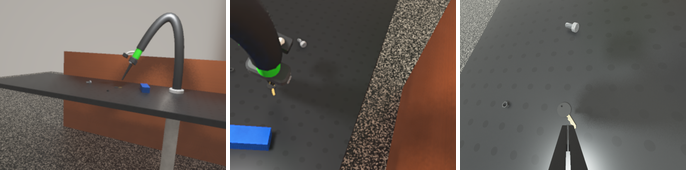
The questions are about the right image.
Operator: What is the projected distance from the fingertips to the bolt along the approach direction?
A. 287 millimetres B. 443 millimetres C. 121 millimetres D. 186 millimetres
Robot: C.
Operator: Which way is the bolt, left or right of the gripper jaws?
A. left B. right
Robot: B.
